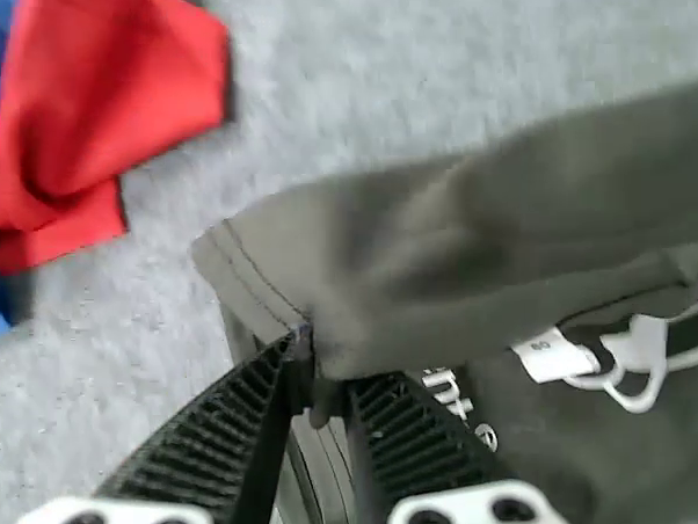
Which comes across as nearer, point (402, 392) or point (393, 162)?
point (402, 392)

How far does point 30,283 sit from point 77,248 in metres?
0.031

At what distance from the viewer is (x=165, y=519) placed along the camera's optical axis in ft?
0.233

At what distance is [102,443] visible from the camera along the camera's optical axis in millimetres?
246

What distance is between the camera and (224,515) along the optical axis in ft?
0.250

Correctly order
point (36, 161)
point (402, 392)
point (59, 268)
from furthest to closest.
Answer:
point (59, 268) → point (36, 161) → point (402, 392)

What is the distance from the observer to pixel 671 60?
229 mm

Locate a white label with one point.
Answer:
[551, 354]

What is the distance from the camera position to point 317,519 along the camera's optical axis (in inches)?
9.05

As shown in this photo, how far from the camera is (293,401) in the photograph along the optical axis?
12.0cm

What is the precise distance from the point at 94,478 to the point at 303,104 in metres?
0.200

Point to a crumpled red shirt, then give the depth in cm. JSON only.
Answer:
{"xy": [88, 117], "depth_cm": 21.5}

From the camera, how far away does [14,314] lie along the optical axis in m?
0.248

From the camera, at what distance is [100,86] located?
0.692 feet

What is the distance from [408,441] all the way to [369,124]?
0.563 ft

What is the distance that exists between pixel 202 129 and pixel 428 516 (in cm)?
19.6

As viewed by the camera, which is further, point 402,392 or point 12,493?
point 12,493

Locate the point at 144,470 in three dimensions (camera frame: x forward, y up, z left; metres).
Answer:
(0.084, -0.033, 0.033)

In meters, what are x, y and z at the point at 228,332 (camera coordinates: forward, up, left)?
(0.239, -0.032, 0.055)
